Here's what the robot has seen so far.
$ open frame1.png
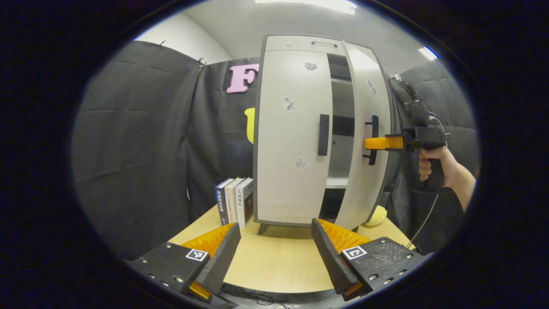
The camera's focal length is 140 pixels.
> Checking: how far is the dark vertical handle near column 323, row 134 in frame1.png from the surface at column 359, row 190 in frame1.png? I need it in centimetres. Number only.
22.4
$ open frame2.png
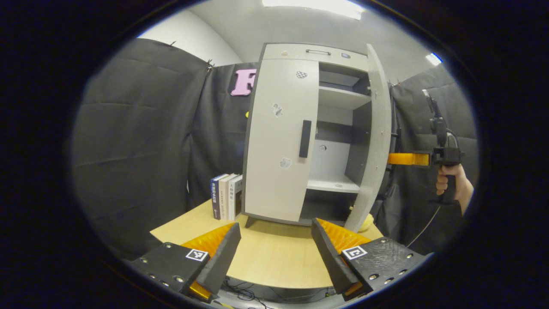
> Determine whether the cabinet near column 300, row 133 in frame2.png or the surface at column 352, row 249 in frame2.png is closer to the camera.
surface at column 352, row 249 in frame2.png
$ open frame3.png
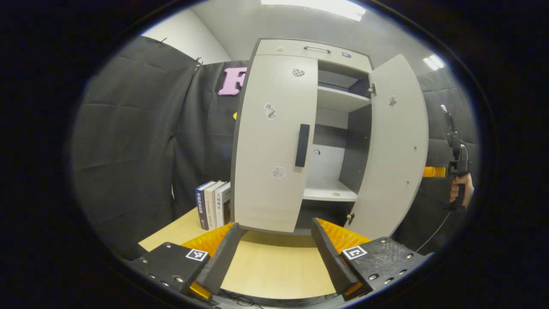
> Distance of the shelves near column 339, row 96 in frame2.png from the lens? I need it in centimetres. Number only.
52.4
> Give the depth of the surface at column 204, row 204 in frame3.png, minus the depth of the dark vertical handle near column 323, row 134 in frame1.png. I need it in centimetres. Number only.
15.1
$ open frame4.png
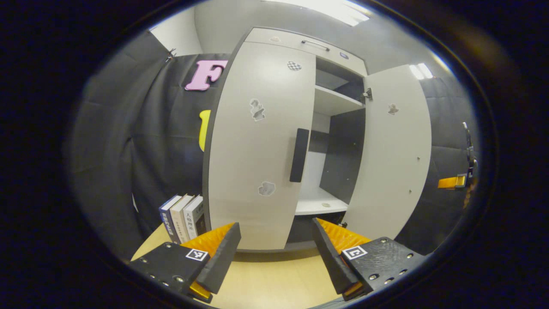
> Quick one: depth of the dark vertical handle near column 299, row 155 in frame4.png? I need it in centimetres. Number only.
32.8
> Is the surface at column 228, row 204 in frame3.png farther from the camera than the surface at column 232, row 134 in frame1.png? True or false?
False.
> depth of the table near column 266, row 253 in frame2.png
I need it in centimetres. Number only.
44.6
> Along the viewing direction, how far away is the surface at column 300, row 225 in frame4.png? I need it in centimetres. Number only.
58.9
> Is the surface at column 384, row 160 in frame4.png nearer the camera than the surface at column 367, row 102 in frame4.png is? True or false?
True.
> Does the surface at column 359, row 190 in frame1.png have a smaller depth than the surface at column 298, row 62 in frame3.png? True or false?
True.
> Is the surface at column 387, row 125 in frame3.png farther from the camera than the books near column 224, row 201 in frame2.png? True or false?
False.
